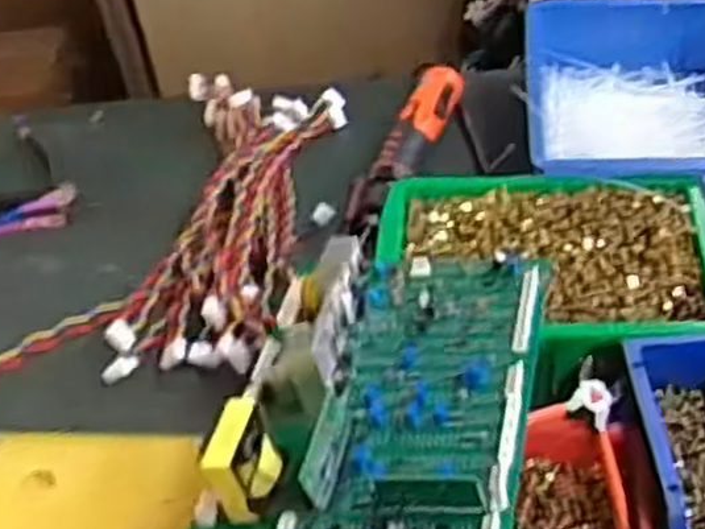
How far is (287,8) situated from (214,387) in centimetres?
123.1

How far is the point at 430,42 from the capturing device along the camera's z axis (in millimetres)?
1789

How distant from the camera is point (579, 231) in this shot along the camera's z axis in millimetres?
714

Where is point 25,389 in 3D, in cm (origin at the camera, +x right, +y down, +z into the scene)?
(-22.3, 8.8, 72.5)

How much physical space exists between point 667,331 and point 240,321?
12.15 inches

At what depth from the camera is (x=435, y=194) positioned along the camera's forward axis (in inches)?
30.15

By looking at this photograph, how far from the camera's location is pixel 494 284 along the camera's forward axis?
0.64 metres

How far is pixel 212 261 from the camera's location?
30.95 inches

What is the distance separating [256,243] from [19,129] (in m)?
0.33

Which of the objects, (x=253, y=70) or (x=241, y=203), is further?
(x=253, y=70)

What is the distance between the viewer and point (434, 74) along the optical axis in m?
0.97

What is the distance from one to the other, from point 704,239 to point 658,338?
113 mm

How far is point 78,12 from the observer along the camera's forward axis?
2.03 metres

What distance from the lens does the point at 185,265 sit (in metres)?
0.80

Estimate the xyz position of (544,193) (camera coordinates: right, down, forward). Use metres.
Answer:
(0.150, -0.056, 0.742)

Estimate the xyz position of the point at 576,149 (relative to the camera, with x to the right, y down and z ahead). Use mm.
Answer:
(200, -103, 847)

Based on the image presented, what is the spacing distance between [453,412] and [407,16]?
132.9cm

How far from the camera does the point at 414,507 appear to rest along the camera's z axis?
506mm

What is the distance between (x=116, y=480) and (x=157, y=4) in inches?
51.83
